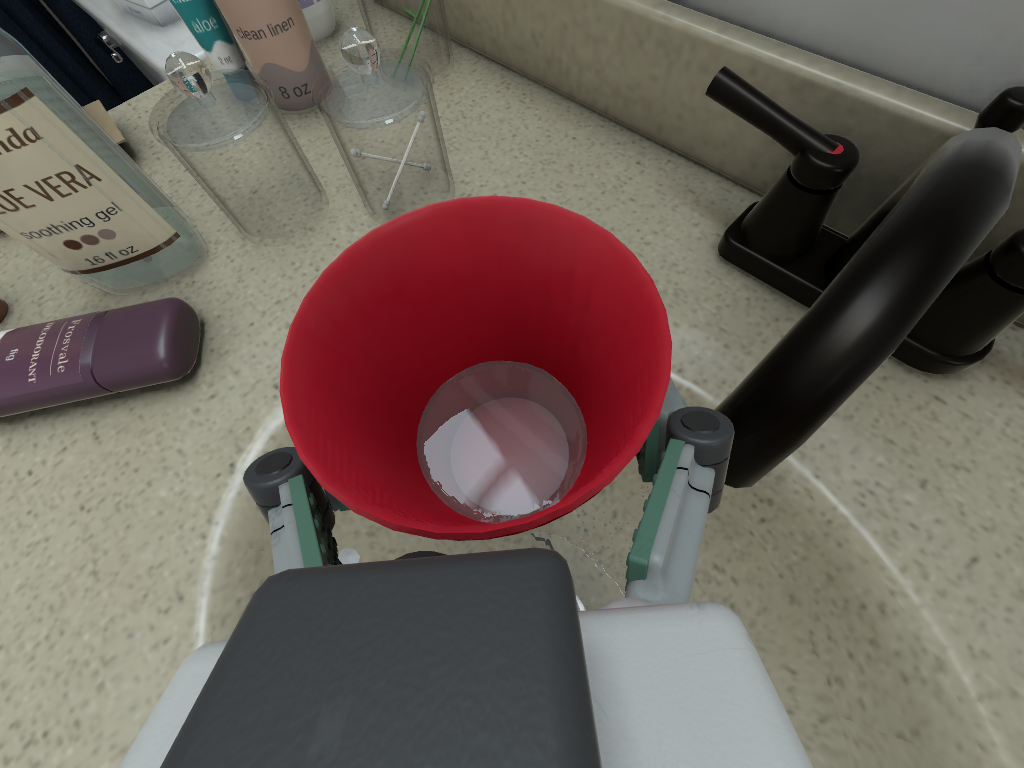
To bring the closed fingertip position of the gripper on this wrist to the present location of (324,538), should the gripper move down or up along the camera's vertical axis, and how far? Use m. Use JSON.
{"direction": "down", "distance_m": 0.033}

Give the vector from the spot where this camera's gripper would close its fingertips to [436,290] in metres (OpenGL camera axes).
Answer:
(-0.020, 0.036, 0.003)

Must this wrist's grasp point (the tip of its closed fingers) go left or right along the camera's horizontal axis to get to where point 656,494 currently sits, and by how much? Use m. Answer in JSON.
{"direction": "right", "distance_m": 0.038}

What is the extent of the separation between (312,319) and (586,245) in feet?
0.269

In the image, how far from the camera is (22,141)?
0.223 metres

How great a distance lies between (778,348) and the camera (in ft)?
0.463

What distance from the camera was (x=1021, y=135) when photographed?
216 mm

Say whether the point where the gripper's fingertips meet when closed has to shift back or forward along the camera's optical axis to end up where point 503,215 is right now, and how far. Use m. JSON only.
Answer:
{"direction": "back", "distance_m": 0.025}

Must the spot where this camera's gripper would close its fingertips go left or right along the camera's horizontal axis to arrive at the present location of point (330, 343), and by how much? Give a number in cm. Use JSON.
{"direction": "left", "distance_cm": 4.7}

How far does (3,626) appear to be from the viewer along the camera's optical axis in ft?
0.751

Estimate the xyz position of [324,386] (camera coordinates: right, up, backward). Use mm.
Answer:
(-54, -1, -124)

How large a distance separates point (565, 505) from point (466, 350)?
110 millimetres

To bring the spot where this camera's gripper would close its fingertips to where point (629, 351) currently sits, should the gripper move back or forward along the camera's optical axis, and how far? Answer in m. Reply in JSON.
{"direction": "back", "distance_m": 0.030}

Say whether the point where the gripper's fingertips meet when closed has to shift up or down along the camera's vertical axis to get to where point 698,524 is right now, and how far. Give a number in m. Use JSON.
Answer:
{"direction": "down", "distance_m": 0.028}

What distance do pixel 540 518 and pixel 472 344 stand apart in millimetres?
109

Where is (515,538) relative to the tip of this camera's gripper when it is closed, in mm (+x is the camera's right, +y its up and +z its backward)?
(10, -122, -186)

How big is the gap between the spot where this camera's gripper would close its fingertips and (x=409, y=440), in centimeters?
4.4

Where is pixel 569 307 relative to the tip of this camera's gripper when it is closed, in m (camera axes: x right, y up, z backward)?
(0.027, 0.029, 0.005)

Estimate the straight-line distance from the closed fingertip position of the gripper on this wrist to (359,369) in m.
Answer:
0.047

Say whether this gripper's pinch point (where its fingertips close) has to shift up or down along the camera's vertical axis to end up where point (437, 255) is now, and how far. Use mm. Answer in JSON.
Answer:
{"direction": "up", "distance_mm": 45}
